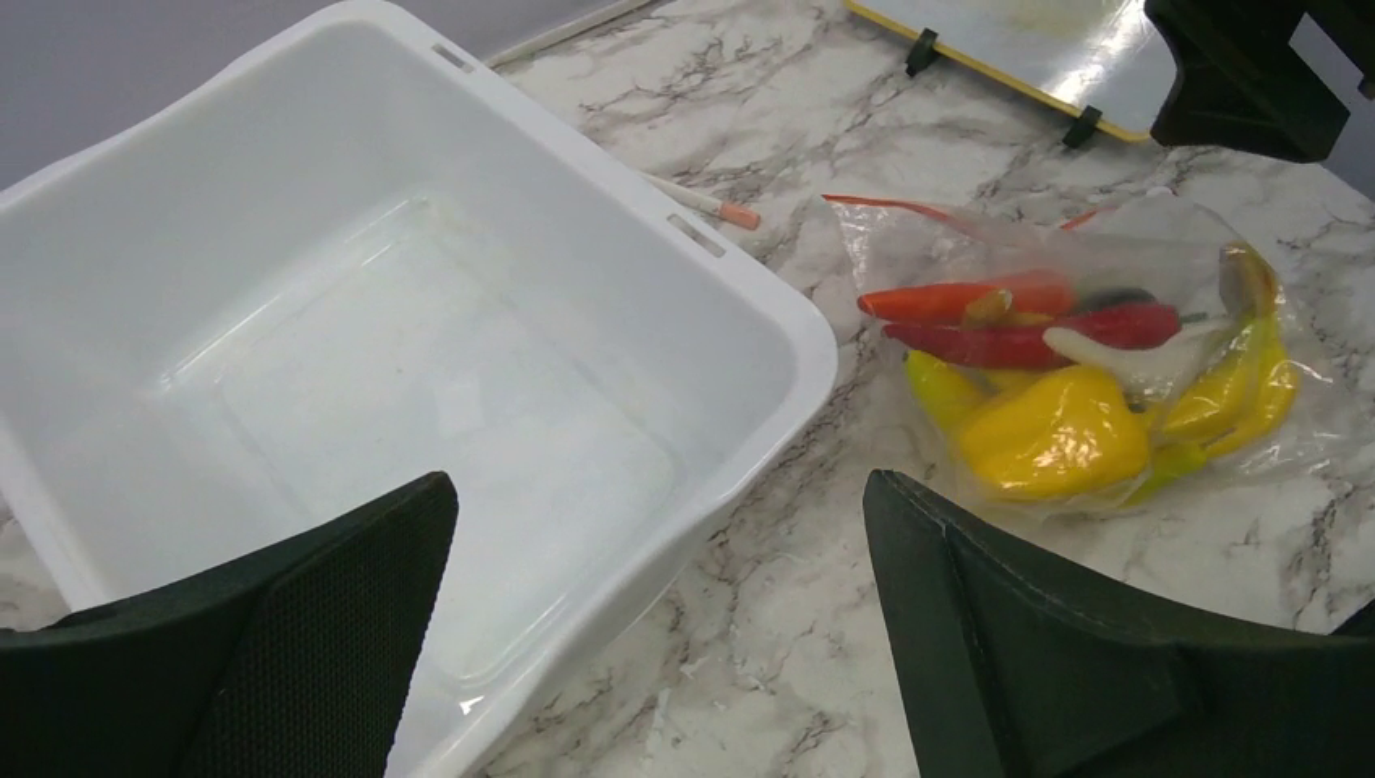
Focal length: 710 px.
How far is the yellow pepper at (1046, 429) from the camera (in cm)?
34.6
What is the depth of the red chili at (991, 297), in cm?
41.3
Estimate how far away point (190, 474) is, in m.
0.438
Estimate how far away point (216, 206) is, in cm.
46.2
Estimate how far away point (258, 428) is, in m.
0.478
